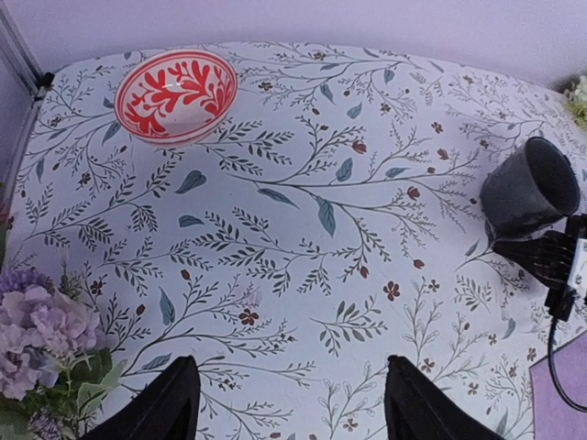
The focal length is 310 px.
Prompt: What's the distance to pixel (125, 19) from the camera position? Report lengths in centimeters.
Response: 30.3cm.

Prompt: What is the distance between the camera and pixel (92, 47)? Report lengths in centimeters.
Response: 32.6cm.

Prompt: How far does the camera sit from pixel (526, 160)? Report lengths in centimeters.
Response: 23.4cm.

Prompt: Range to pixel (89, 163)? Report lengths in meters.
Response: 0.278m.

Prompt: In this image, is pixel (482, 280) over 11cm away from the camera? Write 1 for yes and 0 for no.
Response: 1

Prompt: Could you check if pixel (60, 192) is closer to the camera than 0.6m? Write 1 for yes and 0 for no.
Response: 1

